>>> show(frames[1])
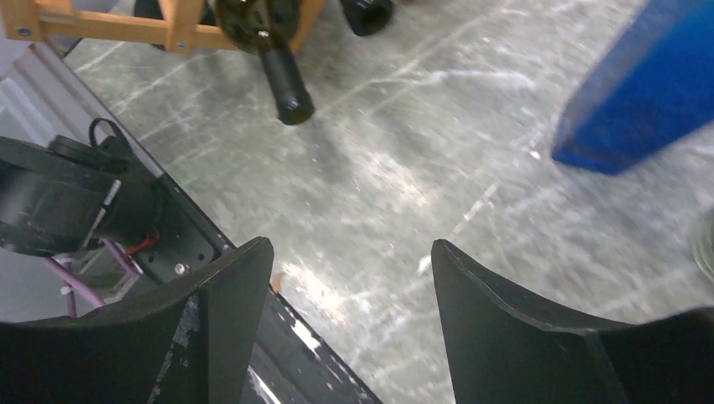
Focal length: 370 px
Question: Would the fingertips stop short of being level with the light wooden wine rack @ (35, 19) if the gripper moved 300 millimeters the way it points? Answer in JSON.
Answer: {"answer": false}

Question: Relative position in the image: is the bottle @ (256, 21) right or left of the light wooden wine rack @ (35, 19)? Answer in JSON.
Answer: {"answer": "right"}

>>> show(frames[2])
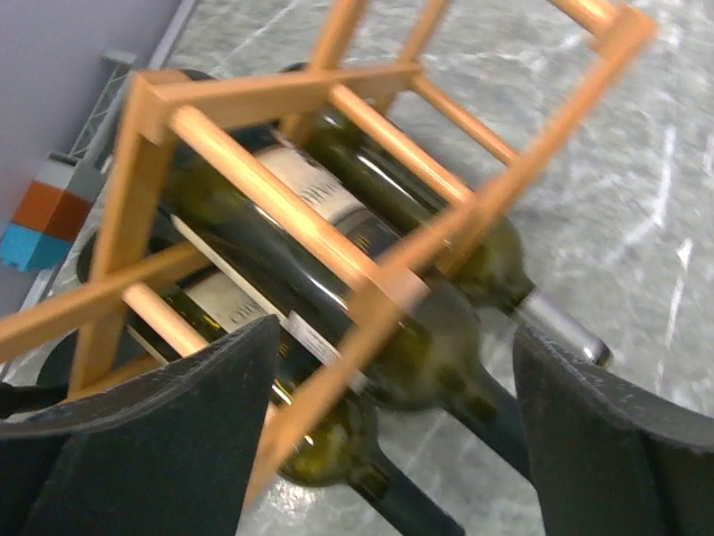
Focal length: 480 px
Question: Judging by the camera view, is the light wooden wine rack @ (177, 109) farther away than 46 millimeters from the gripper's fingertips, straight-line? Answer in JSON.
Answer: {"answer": true}

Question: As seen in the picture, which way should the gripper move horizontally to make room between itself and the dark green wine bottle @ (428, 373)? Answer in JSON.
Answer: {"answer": "left"}

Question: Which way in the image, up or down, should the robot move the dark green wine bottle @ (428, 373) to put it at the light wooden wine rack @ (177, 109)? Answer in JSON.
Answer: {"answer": "up"}

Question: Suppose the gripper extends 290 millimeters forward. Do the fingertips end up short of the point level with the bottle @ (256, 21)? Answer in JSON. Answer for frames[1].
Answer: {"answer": false}

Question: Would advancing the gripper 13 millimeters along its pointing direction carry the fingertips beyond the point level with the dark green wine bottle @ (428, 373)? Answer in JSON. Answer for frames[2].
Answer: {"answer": false}

